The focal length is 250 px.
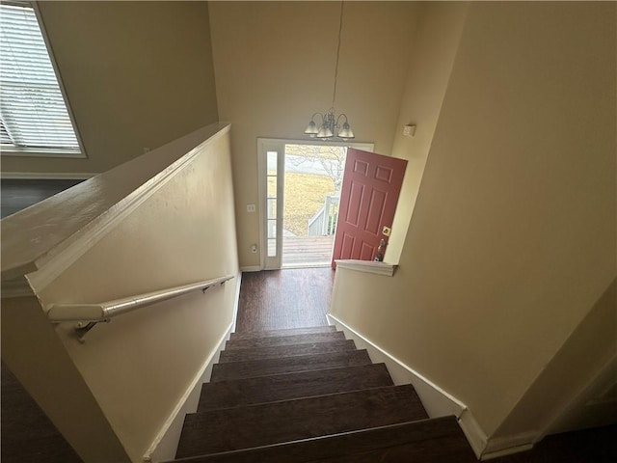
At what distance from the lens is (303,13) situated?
8.37 ft

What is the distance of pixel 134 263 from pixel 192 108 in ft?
10.1

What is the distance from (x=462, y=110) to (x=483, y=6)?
405mm

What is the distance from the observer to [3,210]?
2332 millimetres

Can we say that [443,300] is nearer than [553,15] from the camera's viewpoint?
No

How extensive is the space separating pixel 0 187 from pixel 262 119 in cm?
310

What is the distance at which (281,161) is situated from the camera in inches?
131

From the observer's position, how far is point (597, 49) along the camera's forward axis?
654 millimetres

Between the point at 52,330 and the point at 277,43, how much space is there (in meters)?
3.06

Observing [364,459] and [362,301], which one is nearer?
[364,459]

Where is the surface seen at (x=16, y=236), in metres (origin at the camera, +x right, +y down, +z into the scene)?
(-0.58, 0.01, 0.50)

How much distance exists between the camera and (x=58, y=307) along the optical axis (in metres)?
0.50

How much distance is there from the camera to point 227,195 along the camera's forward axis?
280cm

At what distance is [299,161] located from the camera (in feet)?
23.6

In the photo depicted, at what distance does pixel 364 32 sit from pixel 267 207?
7.68 feet

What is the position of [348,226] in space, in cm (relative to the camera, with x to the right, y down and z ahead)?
(60, -8, 376)

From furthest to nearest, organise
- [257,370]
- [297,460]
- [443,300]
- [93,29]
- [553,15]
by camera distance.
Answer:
[93,29], [257,370], [443,300], [297,460], [553,15]

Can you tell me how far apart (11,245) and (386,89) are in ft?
11.1

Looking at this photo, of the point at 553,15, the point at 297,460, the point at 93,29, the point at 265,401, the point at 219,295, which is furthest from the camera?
the point at 93,29

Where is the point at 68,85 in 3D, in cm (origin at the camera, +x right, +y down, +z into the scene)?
(-286, -175, 300)

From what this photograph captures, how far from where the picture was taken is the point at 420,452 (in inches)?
41.5

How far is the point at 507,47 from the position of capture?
3.11 feet

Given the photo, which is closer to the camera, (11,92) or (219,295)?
(219,295)
